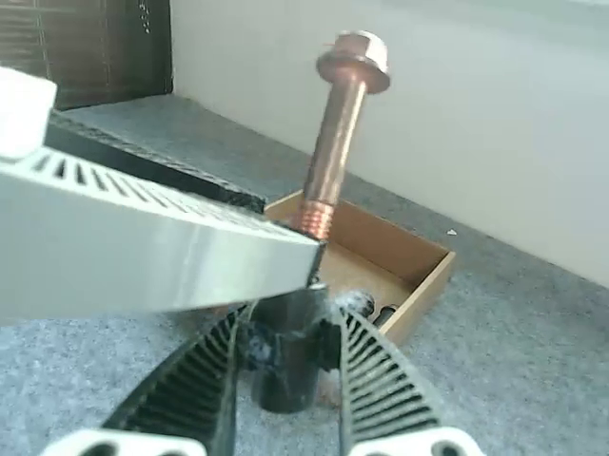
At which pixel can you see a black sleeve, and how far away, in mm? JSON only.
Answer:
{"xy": [286, 367], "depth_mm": 107}

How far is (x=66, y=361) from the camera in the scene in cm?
27.7

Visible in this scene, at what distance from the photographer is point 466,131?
457mm

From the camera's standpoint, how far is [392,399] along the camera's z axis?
0.084 metres

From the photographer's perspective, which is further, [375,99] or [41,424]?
[375,99]

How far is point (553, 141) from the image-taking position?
409 mm

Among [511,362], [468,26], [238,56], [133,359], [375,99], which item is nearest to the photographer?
[133,359]

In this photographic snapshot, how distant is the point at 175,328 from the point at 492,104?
0.361 meters

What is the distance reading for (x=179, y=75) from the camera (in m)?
0.732

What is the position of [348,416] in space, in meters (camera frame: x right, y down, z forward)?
(0.006, 0.035, 0.081)

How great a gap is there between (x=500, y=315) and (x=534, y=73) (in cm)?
22.5

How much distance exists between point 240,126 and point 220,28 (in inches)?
5.58

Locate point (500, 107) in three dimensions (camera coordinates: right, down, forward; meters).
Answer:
(0.184, -0.120, 0.427)

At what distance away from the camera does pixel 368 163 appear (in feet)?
1.809

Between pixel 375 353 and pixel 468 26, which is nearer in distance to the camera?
pixel 375 353

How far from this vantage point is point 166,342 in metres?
0.301

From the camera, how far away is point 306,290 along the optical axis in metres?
0.108

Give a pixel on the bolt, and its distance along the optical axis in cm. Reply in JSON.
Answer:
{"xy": [337, 134], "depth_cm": 11.4}

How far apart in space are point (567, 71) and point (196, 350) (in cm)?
41.3
